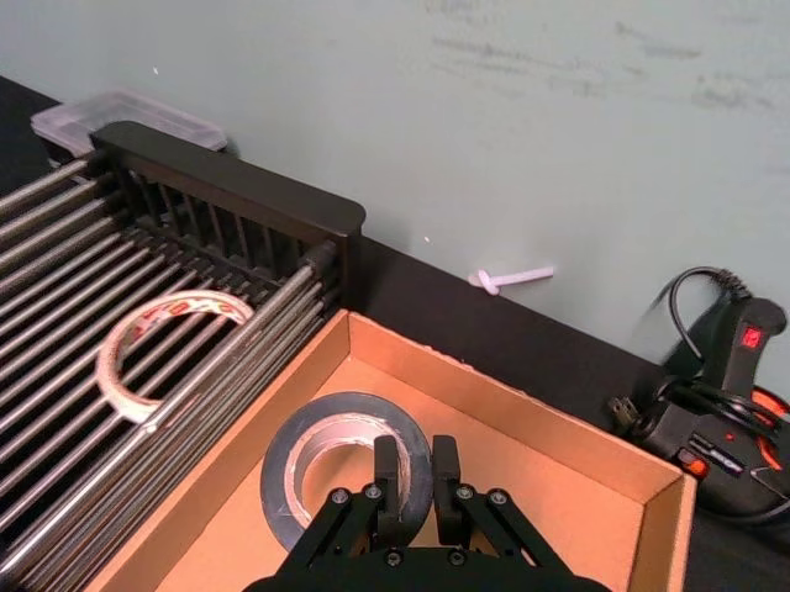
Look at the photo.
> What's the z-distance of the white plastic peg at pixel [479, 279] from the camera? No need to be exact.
363 mm.
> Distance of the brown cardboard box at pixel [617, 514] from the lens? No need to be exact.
251 mm.
